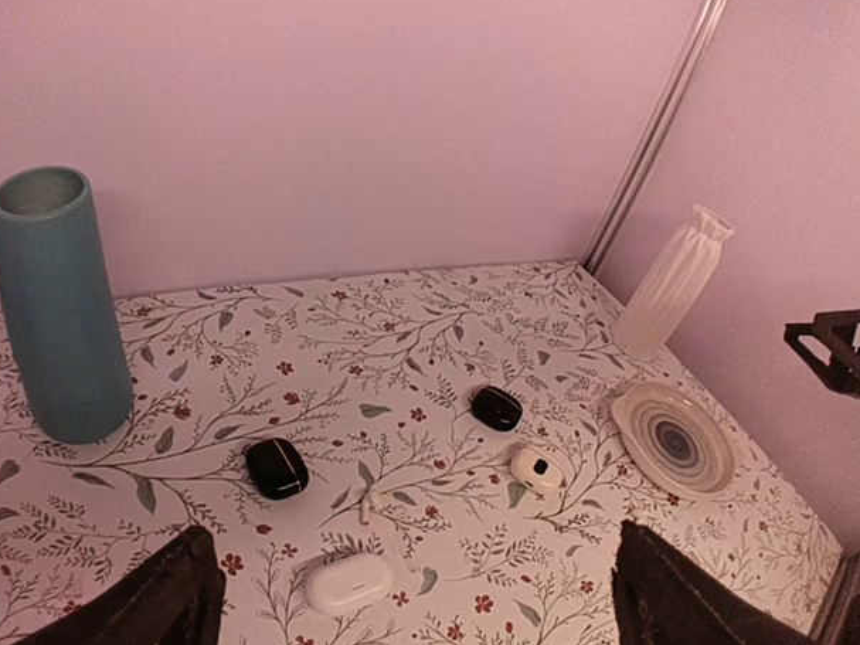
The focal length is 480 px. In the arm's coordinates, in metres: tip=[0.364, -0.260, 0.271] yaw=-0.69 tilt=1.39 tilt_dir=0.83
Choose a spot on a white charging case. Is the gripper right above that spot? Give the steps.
White charging case: at (343, 586)
Going straight down, the gripper lands: below the image
Offset right in the image ≈ 0.019 m
Offset up in the image ≈ 0.083 m
Image right, in the arm's axes = (cos(yaw), sin(yaw)) = (cos(-0.69), sin(-0.69)) = (0.771, -0.637)
Image up, in the arm's axes = (-sin(yaw), cos(yaw)) = (0.637, 0.771)
Move = offset right * image right + offset up * image up = 0.019 * (0.771, -0.637) + 0.083 * (0.637, 0.771) = (0.068, 0.052) m
Goal = tip + move = (0.364, -0.260) + (0.068, 0.052) = (0.432, -0.208) m
Length of the move = sqrt(0.068^2 + 0.052^2) = 0.086 m
Lined up (within 0.02 m)? 0.086 >= 0.02, so no
